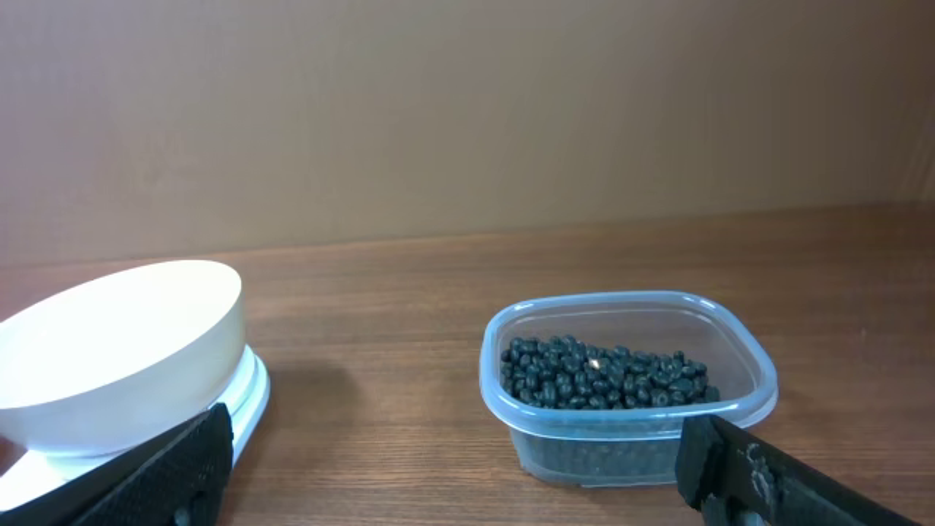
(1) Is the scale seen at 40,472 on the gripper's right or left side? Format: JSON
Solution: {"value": "left"}
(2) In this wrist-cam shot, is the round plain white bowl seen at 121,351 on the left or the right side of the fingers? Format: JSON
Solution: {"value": "left"}
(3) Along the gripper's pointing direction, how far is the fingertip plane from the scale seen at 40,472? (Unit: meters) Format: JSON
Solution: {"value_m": 0.151}
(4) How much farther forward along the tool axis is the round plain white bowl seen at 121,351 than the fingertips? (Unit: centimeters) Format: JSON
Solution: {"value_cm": 23.4}
